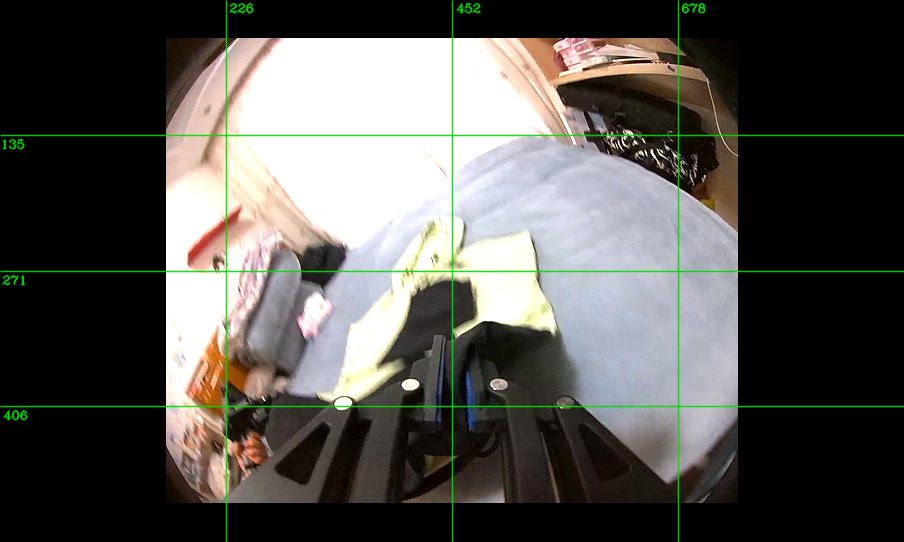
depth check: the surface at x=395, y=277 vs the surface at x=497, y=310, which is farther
the surface at x=395, y=277
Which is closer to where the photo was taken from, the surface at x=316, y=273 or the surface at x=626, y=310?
the surface at x=626, y=310
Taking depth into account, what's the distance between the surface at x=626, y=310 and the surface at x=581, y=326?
about 0.072 metres
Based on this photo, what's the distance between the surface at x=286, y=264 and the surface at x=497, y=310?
about 1.136 metres
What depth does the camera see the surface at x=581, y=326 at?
about 0.265 metres
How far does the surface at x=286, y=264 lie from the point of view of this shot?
about 0.934 metres
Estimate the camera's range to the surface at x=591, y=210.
about 0.389 metres
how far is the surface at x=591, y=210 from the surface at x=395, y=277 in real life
about 0.605 metres
